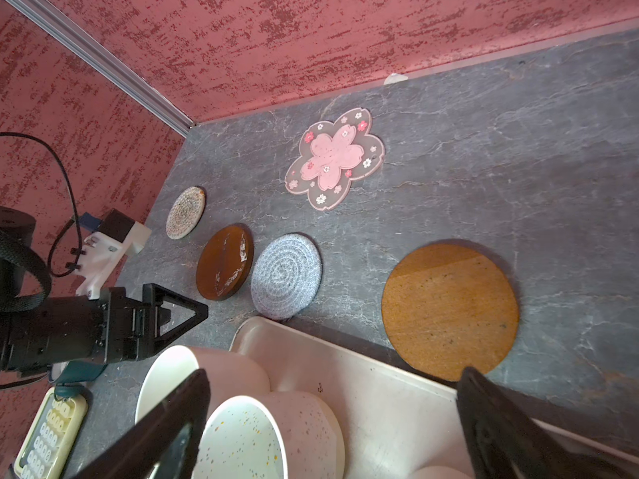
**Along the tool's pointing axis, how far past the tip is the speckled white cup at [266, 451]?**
7.9 cm

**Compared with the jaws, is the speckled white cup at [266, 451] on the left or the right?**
left

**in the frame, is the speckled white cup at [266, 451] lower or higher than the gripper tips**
lower

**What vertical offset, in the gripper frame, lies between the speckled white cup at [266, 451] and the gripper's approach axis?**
19.8 cm down

